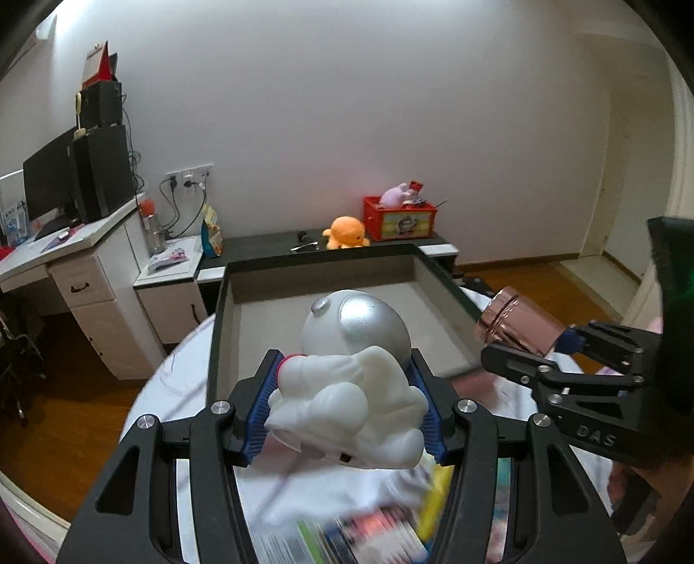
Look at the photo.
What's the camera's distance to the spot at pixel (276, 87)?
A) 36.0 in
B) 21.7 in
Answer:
A)
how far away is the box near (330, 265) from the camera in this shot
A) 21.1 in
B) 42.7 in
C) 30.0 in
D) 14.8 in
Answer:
D)
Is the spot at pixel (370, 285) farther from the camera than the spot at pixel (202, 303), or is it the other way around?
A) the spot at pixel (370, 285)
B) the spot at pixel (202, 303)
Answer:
B)
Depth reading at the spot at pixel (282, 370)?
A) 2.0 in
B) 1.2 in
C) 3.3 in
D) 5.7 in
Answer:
C)
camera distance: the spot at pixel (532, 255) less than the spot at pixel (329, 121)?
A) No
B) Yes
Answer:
A)
